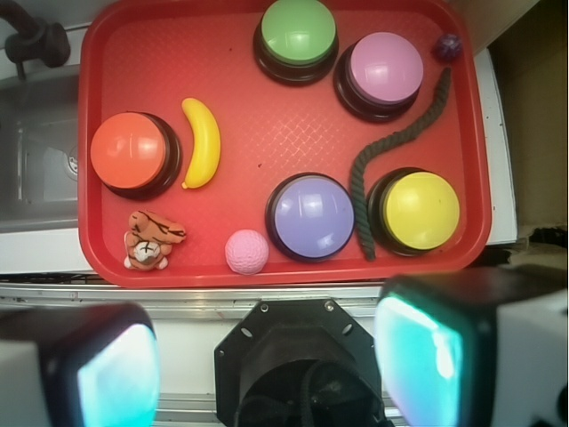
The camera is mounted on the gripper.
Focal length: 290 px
> I'd like the distance from the camera to the spot at pixel column 277, row 404.
Options: 10.2 centimeters | 19.3 centimeters
19.3 centimeters
> Estimate depth: the red tray near column 267, row 132.
Options: 30.3 centimeters | 15.8 centimeters | 58.3 centimeters | 8.2 centimeters
30.3 centimeters
> What's the depth to the spot at pixel column 132, row 251?
Options: 54.4 centimeters | 13.4 centimeters | 27.0 centimeters
27.0 centimeters
> For the spot at pixel column 155, row 88 and the spot at pixel column 332, row 390, whose distance to the camera is larger?
Options: the spot at pixel column 332, row 390 | the spot at pixel column 155, row 88
the spot at pixel column 155, row 88
> Find the distance between the spot at pixel column 224, row 84 and the camera.
Options: 30.7 centimeters | 49.1 centimeters
30.7 centimeters
> camera to the spot at pixel column 183, row 237 distance pls
Options: 44.3 centimeters | 28.4 centimeters
28.4 centimeters
> Depth of the spot at pixel column 495, row 92 from the viewer?
Options: 31.4 centimeters | 61.4 centimeters
31.4 centimeters
> Estimate the true distance between the red tray near column 267, row 132 and the spot at pixel column 495, row 92.
Options: 26.9 centimeters | 105.5 centimeters | 53.3 centimeters
26.9 centimeters
